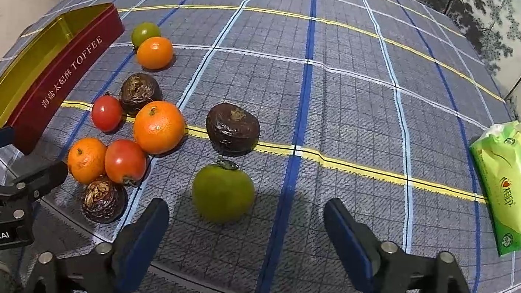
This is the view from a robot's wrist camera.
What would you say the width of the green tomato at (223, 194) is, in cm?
Approx. 3.8cm
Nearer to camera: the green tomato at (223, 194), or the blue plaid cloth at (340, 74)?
The green tomato
